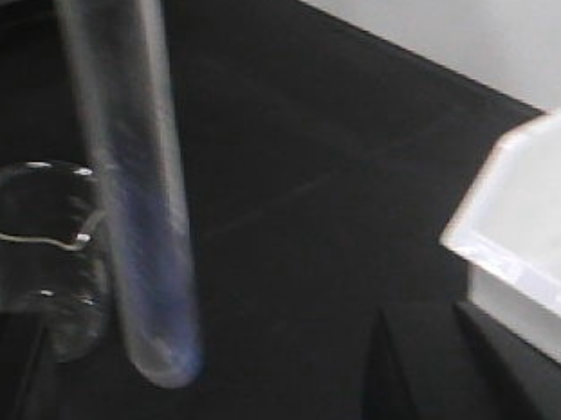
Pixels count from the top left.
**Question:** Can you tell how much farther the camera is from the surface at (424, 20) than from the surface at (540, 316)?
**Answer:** 0.332 m

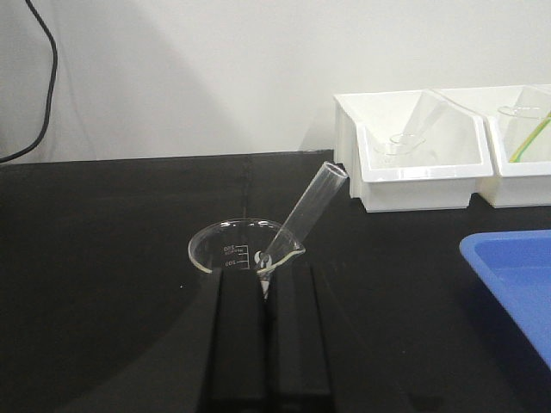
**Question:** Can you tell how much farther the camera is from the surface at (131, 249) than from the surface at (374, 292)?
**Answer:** 0.090 m

